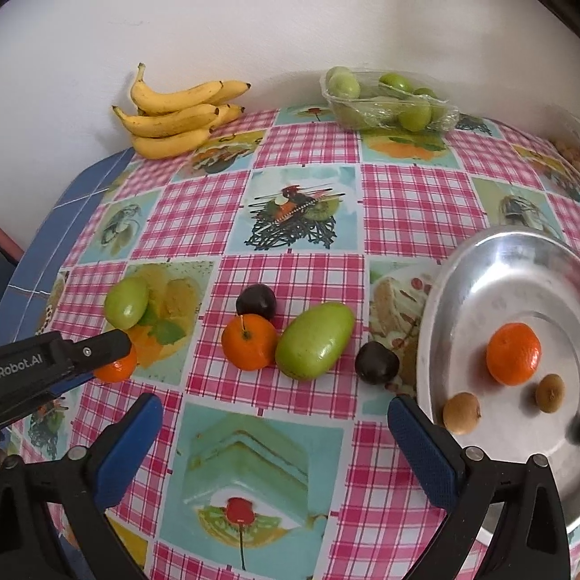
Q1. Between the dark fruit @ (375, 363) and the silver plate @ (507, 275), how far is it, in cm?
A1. 14.0 cm

